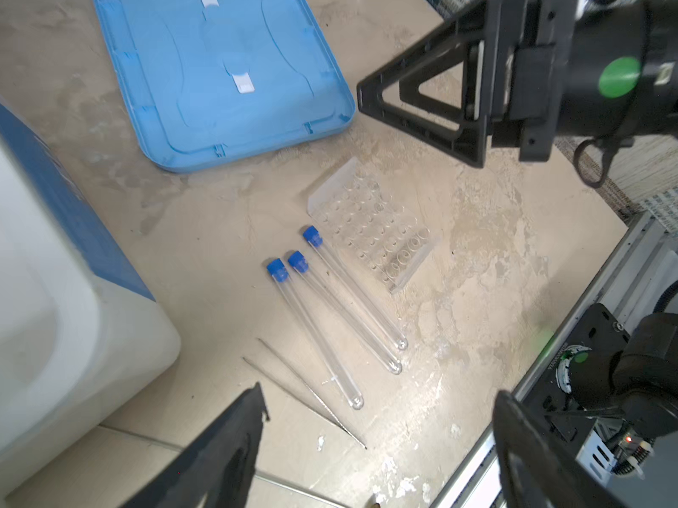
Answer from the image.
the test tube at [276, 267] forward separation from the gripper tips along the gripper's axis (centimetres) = 19.3
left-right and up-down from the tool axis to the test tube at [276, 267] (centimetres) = left 10.1 and down 6.5
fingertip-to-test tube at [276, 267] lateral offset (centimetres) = left 10.1
